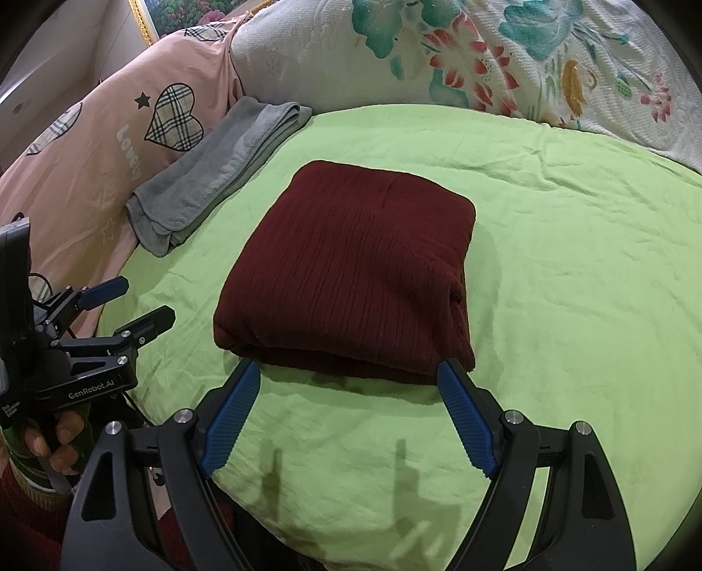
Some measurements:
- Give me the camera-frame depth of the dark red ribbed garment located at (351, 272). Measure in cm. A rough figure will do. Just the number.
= 22
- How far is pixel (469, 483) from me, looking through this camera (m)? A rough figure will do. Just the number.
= 0.14
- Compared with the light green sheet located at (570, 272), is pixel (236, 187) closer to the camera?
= nope
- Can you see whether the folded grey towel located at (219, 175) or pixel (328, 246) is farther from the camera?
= folded grey towel located at (219, 175)
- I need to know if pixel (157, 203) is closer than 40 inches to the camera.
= yep
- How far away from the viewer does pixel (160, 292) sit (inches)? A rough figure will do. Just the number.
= 15
